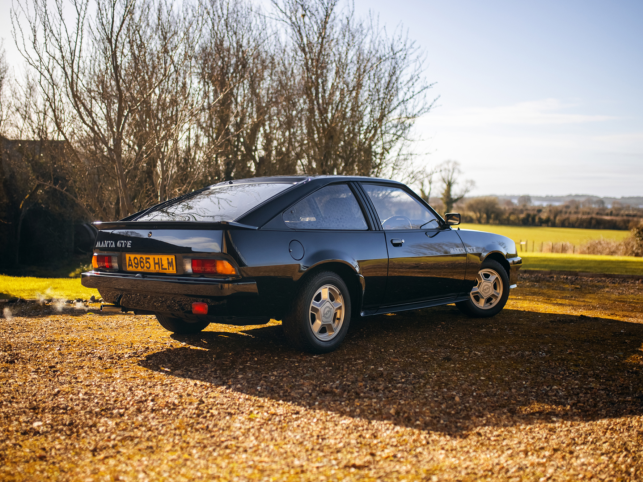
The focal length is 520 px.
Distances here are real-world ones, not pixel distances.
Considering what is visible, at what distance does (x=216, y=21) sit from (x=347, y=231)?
47.7 ft

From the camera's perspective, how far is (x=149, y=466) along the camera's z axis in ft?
8.08

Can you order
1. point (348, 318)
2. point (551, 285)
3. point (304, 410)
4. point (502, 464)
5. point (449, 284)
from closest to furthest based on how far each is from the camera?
1. point (502, 464)
2. point (304, 410)
3. point (348, 318)
4. point (449, 284)
5. point (551, 285)

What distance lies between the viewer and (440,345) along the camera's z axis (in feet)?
16.0

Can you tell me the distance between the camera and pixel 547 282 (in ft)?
36.7

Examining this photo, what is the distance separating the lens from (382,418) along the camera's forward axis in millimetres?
3085

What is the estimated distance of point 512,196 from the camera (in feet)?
216

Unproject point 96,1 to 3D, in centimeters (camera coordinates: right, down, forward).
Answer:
(-339, -361, 796)

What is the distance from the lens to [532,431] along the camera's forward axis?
2.94 metres

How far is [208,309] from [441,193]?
163 ft

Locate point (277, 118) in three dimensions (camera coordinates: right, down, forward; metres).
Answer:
(-1.47, -4.11, 17.58)

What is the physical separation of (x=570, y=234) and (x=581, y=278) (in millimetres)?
39681

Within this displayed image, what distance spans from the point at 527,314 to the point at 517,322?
73 cm

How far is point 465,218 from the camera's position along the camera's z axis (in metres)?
58.4

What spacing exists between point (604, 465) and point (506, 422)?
0.61m

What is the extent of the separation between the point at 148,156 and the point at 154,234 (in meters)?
4.91

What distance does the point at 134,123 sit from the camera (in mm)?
9039

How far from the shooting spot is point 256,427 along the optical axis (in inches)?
115

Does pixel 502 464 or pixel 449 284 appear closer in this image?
pixel 502 464

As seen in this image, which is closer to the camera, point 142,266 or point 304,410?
point 304,410

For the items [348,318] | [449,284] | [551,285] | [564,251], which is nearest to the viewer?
[348,318]

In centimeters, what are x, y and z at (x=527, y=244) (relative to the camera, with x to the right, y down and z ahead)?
(1494, 26, 3763)

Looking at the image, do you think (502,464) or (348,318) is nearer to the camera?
(502,464)
